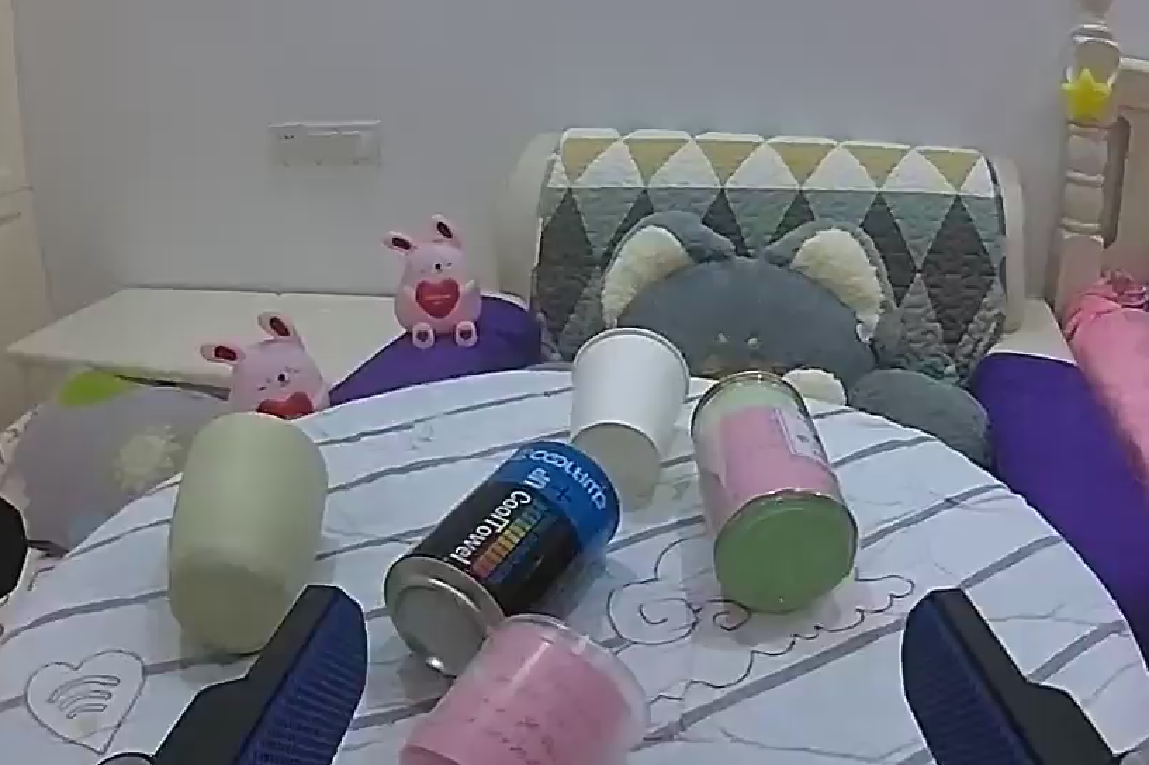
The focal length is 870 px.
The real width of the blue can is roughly 54 millimeters.
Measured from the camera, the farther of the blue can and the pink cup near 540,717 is the blue can.
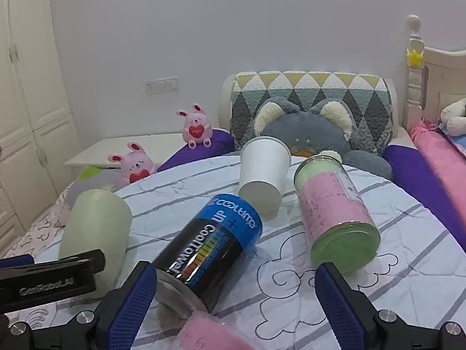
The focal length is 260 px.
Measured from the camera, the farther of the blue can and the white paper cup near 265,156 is the white paper cup.
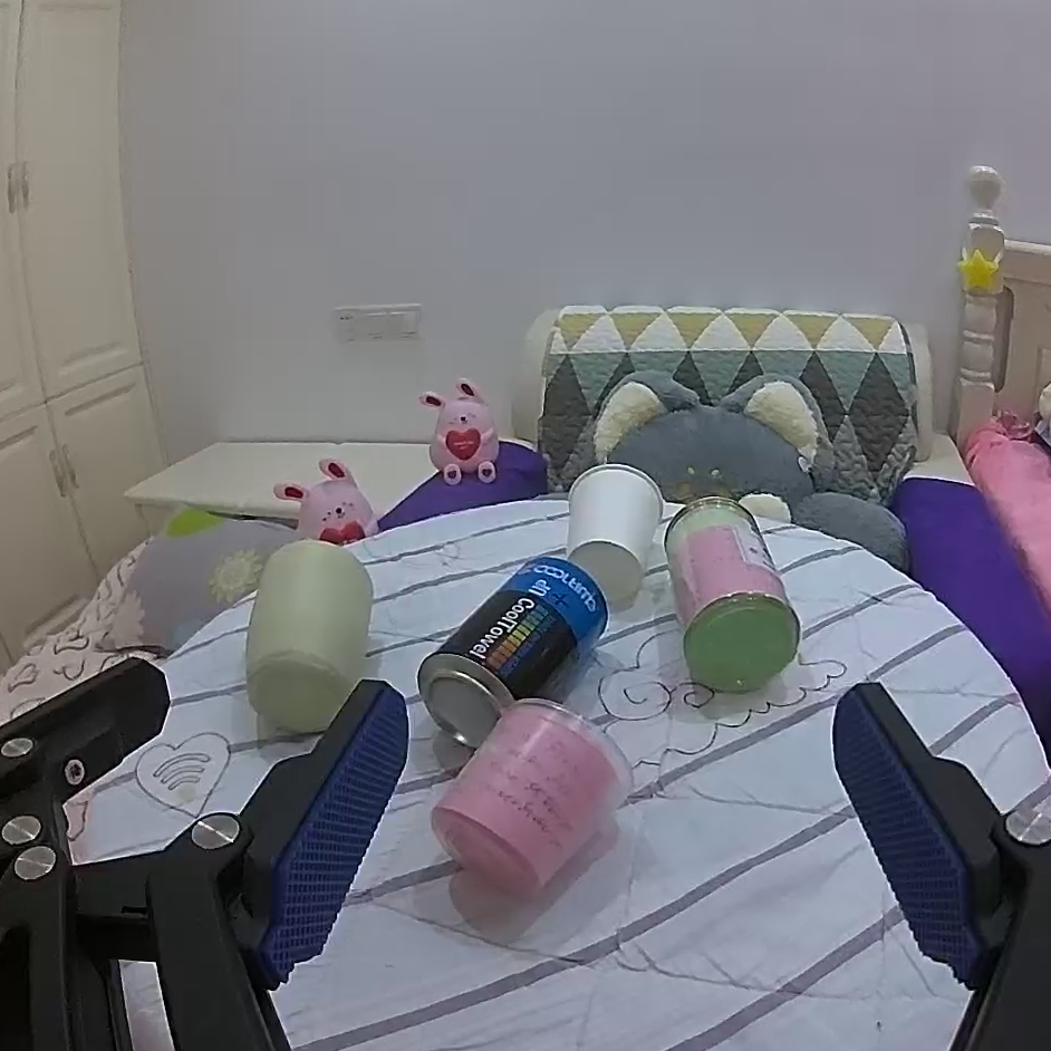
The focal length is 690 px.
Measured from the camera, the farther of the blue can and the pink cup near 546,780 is the blue can.
